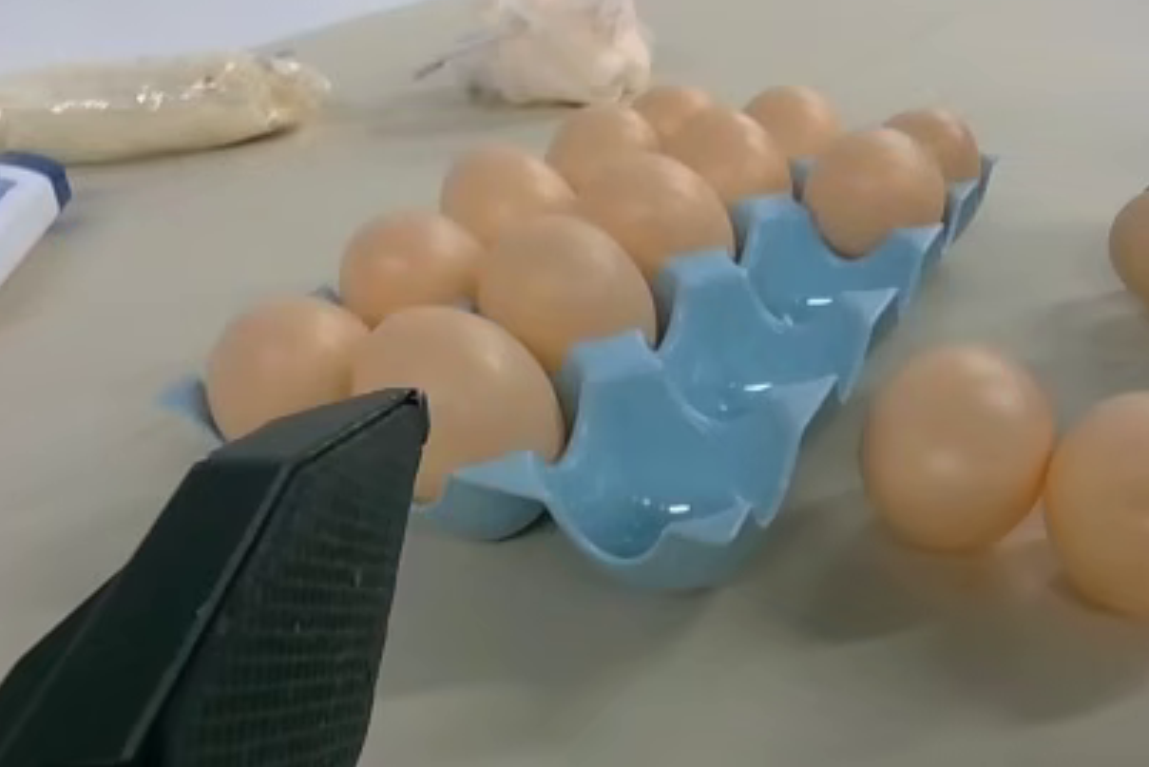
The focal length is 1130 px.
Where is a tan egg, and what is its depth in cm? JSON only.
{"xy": [959, 437], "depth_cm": 21.6}
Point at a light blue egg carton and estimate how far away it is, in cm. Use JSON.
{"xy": [665, 488], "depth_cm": 22.6}
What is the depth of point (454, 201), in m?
0.333
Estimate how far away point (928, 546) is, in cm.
22.3
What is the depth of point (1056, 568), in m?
0.223
